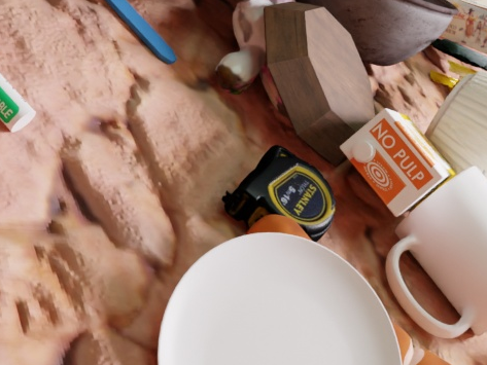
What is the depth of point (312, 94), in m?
0.67
